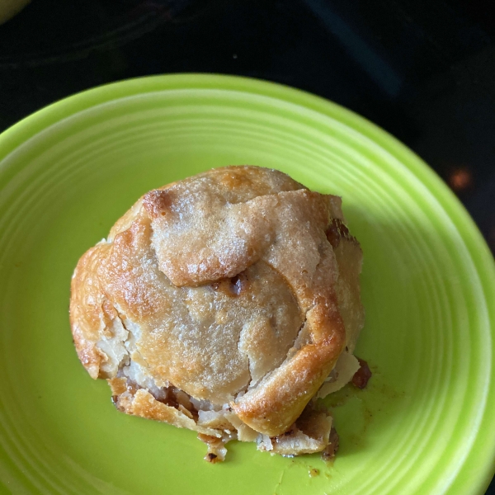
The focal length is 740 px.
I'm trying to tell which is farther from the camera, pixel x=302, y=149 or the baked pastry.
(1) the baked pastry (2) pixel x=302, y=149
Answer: 2
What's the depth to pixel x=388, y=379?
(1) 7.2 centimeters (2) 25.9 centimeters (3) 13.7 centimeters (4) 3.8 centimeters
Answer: 2
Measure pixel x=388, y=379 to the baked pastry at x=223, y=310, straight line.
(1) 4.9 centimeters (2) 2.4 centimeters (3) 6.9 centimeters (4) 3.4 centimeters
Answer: 3
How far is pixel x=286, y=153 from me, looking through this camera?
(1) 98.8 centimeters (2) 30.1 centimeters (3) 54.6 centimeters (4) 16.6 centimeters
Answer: 2
